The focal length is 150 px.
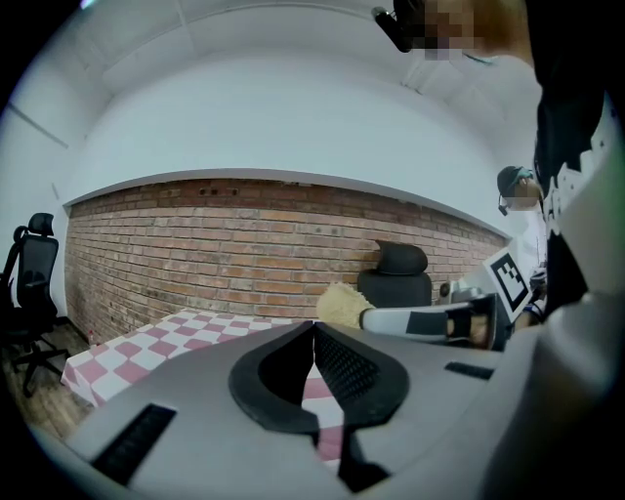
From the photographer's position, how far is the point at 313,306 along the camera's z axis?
2.294ft

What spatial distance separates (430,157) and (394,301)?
3.162 feet

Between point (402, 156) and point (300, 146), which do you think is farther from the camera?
point (402, 156)

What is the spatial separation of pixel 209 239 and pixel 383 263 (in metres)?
0.83

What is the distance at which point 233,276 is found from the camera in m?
0.66

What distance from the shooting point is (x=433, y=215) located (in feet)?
2.84

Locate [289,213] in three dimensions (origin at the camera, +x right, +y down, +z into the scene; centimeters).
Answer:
(-11.4, -18.6, 72.3)

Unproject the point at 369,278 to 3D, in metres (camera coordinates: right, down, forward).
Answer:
(0.240, 0.120, 0.588)

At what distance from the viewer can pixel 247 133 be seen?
583 mm

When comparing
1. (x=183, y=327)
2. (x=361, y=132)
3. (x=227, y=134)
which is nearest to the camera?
(x=183, y=327)

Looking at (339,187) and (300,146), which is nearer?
(300,146)

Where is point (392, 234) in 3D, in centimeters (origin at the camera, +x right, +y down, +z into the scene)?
(46.7, -9.0, 79.8)

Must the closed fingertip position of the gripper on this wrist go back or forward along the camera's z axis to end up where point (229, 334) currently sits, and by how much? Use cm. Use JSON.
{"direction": "forward", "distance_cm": 34.8}

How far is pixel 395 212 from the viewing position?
815 mm

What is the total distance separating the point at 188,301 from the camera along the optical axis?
61.0 cm

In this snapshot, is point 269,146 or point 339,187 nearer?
point 269,146

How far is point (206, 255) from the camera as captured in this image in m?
0.65

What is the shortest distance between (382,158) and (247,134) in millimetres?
703

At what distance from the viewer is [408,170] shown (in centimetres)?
69.1

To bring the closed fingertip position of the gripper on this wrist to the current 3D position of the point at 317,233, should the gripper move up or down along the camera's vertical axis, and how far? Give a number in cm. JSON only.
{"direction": "up", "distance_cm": 13.6}

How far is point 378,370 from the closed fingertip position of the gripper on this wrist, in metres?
0.07

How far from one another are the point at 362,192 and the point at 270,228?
0.55 meters

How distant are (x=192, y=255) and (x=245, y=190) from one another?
17.04 inches

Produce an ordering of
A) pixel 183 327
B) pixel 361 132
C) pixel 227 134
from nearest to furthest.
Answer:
pixel 183 327, pixel 227 134, pixel 361 132

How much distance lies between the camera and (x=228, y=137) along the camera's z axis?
0.57 meters

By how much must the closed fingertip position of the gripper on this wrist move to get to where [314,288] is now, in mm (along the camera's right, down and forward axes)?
(5, 135, 598)

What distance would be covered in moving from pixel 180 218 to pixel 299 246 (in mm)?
682
